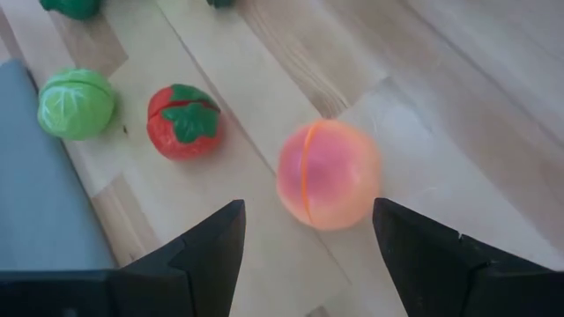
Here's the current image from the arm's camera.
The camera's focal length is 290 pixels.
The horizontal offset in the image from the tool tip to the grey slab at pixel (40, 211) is 198 mm to the left.
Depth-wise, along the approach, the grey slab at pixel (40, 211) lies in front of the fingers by 95 mm.
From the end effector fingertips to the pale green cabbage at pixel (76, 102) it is 176 mm.
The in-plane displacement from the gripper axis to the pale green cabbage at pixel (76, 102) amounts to 147 mm to the left and 26 mm up.
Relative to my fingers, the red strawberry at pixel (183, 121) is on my left.
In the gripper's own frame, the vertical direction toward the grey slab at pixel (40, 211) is down.
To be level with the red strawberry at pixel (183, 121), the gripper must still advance 59 mm.
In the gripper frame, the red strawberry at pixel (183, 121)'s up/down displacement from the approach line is 21 mm up.
